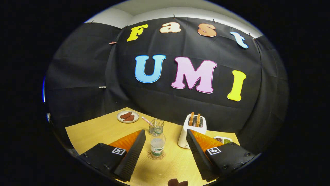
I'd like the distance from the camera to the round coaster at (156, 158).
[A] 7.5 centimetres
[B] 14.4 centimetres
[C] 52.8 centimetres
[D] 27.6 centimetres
[D]
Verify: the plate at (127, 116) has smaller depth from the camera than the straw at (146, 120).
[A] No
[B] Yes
[A]
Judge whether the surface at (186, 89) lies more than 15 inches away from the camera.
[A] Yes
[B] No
[A]
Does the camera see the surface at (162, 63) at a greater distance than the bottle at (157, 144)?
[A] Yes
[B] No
[A]
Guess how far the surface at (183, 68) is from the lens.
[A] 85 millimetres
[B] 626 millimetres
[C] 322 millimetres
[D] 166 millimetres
[B]
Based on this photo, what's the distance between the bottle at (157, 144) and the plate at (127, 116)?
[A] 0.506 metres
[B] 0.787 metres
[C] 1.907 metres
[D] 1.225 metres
[A]
